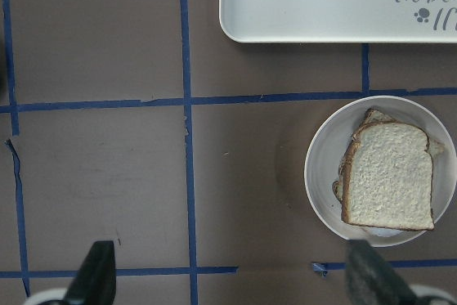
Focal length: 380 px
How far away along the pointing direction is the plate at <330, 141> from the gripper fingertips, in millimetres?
351
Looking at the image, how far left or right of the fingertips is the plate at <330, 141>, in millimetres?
right: 164
